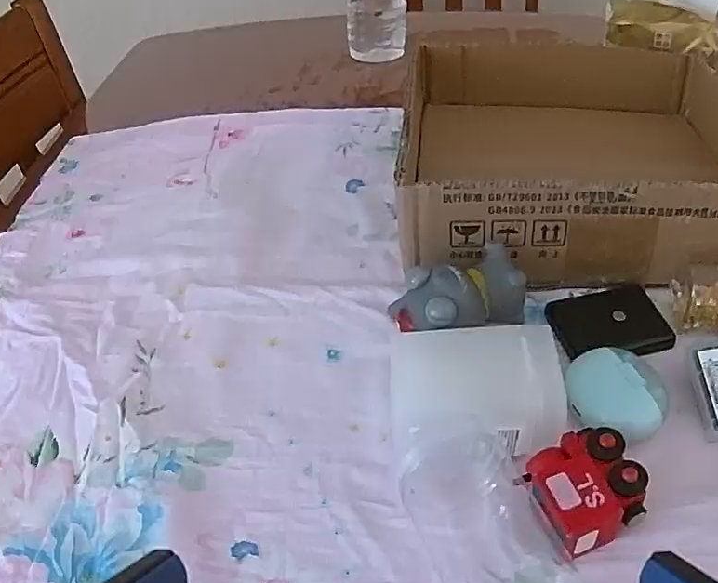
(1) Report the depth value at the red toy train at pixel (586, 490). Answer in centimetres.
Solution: Approximately 28.5 centimetres.
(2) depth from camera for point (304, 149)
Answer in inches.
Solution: I'd estimate 22.7 inches.
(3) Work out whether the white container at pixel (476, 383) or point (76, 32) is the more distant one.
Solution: point (76, 32)
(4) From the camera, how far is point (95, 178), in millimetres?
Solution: The camera is 579 millimetres from point (95, 178).
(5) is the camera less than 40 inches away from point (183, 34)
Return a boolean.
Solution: True
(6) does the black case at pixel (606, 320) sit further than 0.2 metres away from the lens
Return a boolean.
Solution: True
